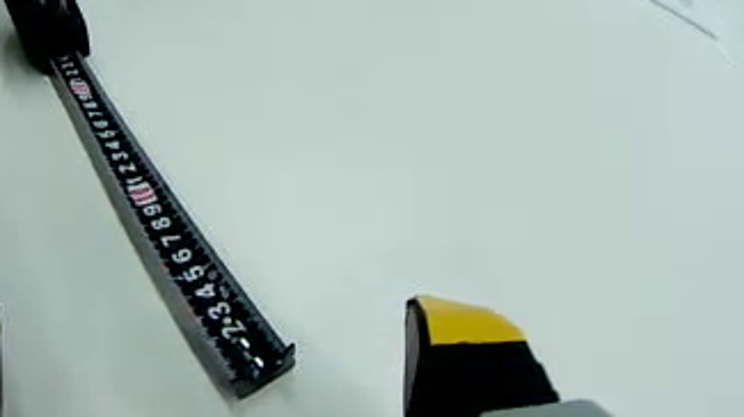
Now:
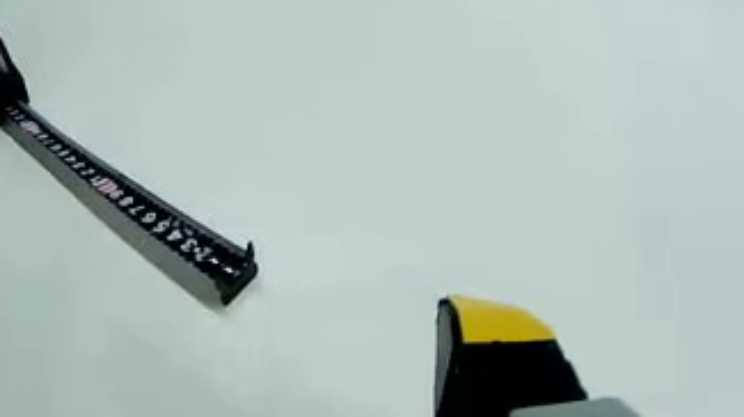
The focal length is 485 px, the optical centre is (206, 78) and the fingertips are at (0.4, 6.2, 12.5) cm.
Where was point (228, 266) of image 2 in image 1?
[261, 357]
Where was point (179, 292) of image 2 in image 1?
[189, 354]
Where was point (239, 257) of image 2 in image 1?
[276, 351]
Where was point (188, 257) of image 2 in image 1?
[212, 326]
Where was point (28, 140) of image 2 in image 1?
[72, 104]
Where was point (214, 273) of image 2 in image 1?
[238, 360]
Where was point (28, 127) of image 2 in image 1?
[78, 88]
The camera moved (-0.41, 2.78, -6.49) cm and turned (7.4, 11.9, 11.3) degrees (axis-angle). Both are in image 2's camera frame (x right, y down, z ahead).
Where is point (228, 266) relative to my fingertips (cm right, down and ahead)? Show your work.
Same point in image 1: (261, 357)
Lens distortion: too large to triangulate
Estimated depth ≈ 20.5 cm
Right of the camera ≈ 1.0 cm
Down from the camera ≈ 8.4 cm
Offset = (right, down, depth) - fingertips = (1.0, 8.4, 20.5) - (0.4, 6.2, 12.5) = (0.6, 2.2, 8.0) cm
Would closing now pinch that exact spot? no
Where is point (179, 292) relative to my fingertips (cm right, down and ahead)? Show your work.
Same point in image 1: (189, 354)
Lens distortion: too large to triangulate
Estimated depth ≈ 21.4 cm
Right of the camera ≈ -1.3 cm
Down from the camera ≈ 10.1 cm
Offset = (right, down, depth) - fingertips = (-1.3, 10.1, 21.4) - (0.4, 6.2, 12.5) = (-1.7, 3.9, 8.9) cm
Would closing now pinch that exact spot? no
